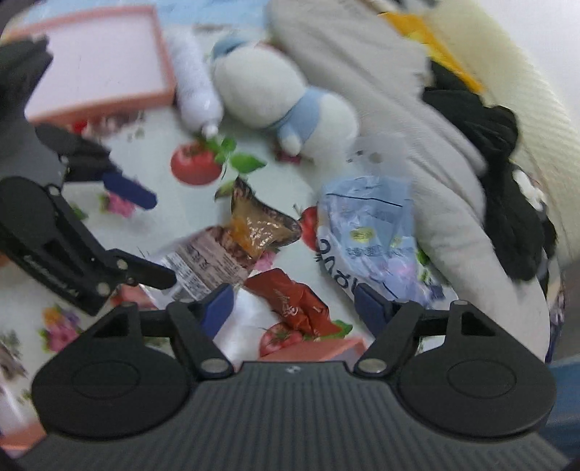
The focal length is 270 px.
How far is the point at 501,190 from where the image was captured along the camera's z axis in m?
0.53

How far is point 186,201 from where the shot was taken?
31.2 cm

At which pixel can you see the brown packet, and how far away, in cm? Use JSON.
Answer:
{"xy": [225, 254], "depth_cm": 27.9}

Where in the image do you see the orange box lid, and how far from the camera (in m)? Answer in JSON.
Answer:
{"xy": [98, 62], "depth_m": 0.307}

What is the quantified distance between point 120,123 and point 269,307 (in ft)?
1.05

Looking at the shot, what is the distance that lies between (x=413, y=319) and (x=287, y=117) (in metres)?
0.33

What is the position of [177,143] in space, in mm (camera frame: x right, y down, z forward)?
(-160, -112, 333)

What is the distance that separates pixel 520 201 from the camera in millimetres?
569

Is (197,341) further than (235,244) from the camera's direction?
No

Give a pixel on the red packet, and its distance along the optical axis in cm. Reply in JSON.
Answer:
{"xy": [286, 294], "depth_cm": 28.4}

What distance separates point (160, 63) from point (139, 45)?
0.267 feet

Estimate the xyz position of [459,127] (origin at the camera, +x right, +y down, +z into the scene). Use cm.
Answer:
(43.0, -25.2, 57.1)

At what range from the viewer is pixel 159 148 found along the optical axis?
0.32m

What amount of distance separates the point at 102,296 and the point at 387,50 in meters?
0.88

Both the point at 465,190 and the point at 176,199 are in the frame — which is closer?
the point at 176,199

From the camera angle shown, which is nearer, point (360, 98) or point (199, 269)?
point (199, 269)

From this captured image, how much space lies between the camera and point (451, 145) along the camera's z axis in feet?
1.66

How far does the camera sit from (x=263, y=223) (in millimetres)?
292

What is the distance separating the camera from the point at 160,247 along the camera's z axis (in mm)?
277

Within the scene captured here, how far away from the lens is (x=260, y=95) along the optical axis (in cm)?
32.4
